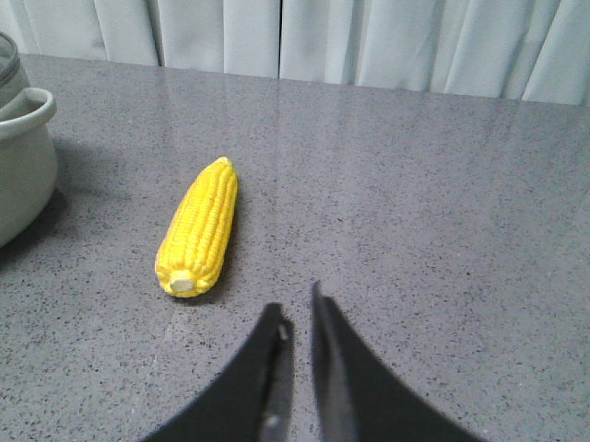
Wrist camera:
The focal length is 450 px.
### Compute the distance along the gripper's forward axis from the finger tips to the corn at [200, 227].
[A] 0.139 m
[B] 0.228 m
B

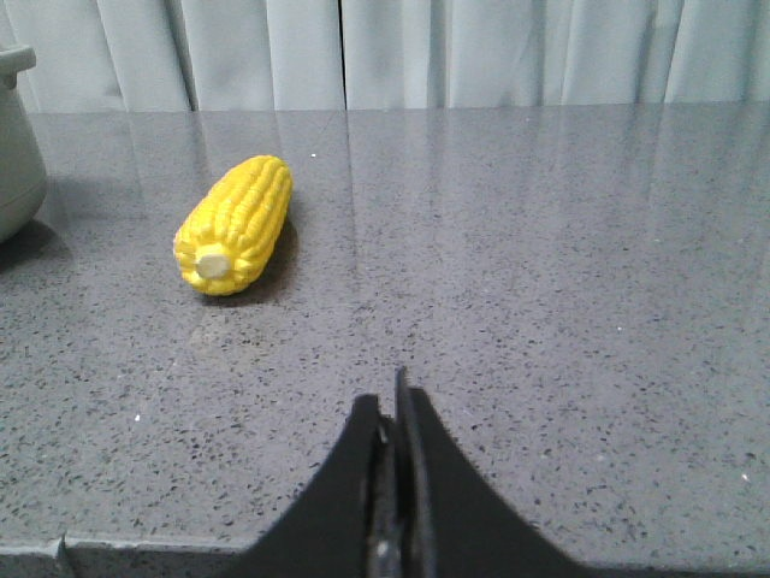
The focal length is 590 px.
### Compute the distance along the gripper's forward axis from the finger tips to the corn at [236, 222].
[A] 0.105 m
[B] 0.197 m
B

